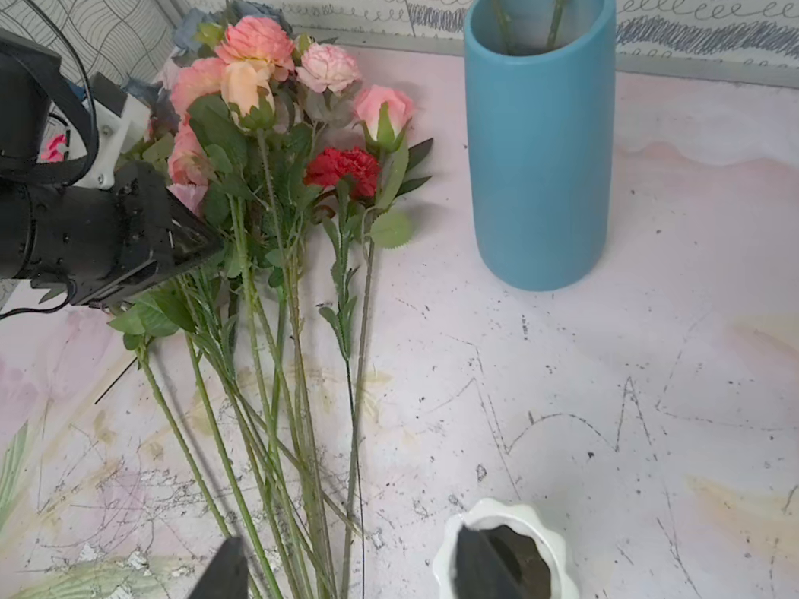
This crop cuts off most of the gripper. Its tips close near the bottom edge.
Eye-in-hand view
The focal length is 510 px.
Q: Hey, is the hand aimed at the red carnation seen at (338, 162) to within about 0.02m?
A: No.
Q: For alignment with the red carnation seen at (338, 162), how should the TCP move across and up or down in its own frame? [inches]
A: left: 0.3; down: 1.4
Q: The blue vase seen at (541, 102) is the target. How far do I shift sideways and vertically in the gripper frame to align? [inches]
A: right: 3.8; up: 1.8
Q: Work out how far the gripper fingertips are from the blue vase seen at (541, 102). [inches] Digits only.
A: 9.0
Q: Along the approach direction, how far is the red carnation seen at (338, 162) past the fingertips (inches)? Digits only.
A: 15.3
